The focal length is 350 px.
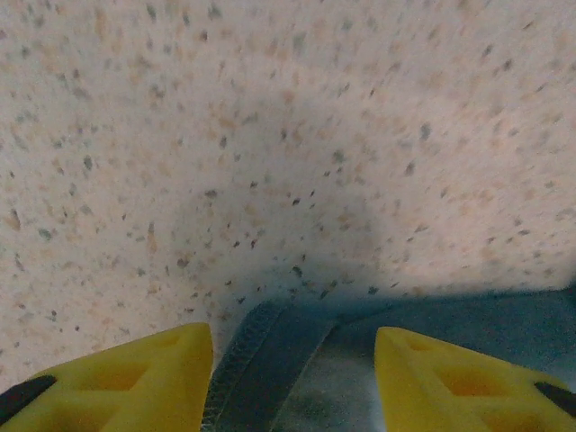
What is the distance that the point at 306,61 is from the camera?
0.098 meters

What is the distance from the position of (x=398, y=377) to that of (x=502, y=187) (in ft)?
0.229

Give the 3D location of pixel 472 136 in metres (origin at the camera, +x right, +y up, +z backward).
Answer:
(0.056, 0.024, -0.105)

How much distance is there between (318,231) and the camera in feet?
0.356

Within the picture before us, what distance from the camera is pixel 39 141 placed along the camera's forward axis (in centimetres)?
9.8

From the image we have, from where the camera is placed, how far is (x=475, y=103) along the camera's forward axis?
0.336 ft

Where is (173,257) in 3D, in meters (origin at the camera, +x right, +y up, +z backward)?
(-0.035, -0.013, -0.108)

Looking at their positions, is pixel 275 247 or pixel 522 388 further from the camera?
pixel 275 247

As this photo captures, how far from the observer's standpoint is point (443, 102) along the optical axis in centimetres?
10.2

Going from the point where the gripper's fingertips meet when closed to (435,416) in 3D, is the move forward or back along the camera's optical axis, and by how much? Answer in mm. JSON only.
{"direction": "back", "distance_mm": 36}

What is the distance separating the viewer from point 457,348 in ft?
0.250

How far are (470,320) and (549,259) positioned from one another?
3.5 centimetres

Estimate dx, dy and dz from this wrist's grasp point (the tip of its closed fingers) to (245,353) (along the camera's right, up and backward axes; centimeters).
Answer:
(-1.3, -0.4, -0.5)

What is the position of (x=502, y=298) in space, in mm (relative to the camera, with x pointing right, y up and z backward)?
(72, -28, -117)

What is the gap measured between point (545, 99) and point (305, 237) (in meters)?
0.083

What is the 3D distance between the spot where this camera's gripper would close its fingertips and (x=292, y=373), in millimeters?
9

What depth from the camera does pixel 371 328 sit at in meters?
0.108

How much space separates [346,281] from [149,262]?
0.204 feet

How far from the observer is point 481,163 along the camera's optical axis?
10.7cm

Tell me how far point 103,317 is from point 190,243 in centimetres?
3.8

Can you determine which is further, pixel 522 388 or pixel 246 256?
pixel 246 256

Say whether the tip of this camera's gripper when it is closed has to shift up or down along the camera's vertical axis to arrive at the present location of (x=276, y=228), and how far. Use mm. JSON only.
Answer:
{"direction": "up", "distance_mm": 30}

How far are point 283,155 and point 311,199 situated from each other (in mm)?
16

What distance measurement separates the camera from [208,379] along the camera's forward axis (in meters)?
0.092
